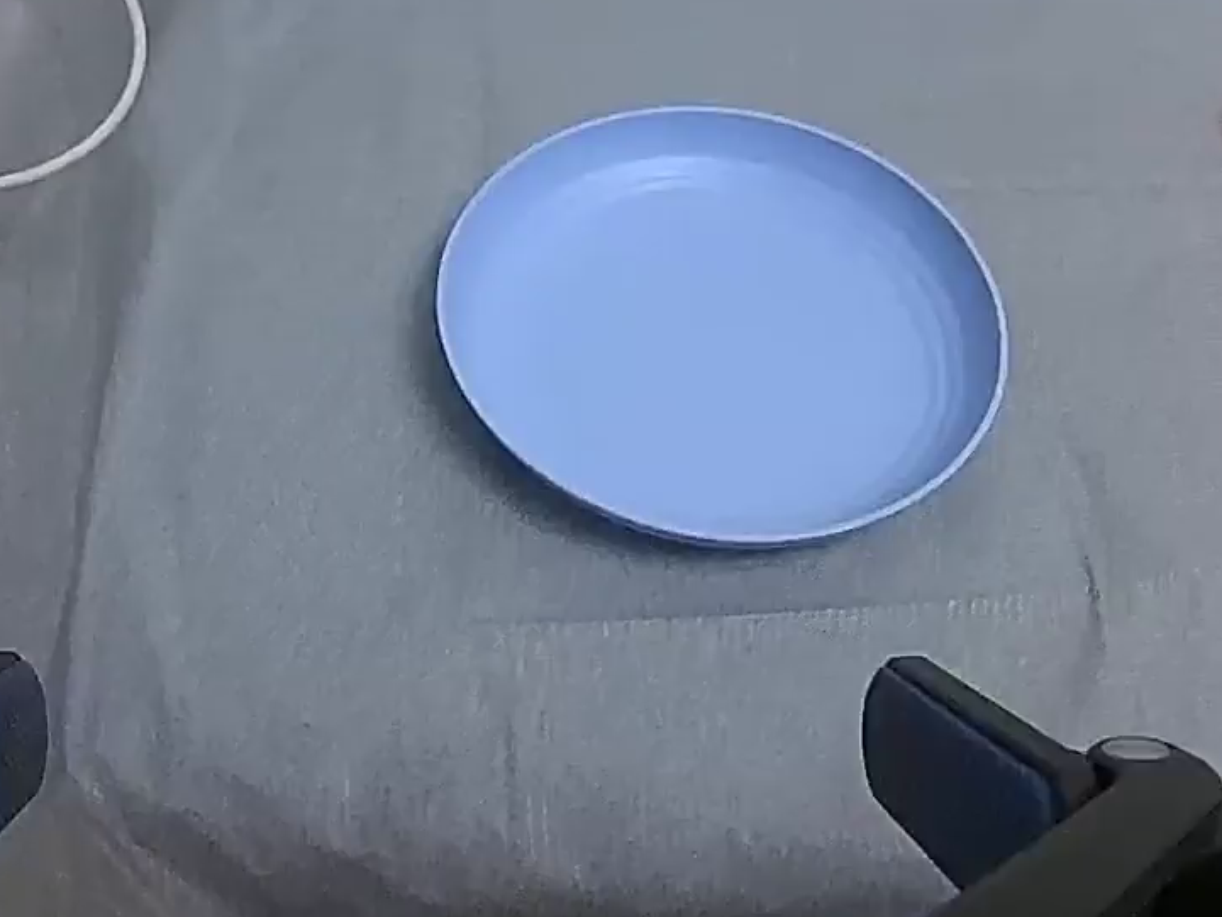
need width of the blue plate
1) 202 mm
2) 99 mm
1
What is the depth value of the blue plate?
1) 978 mm
2) 449 mm
2
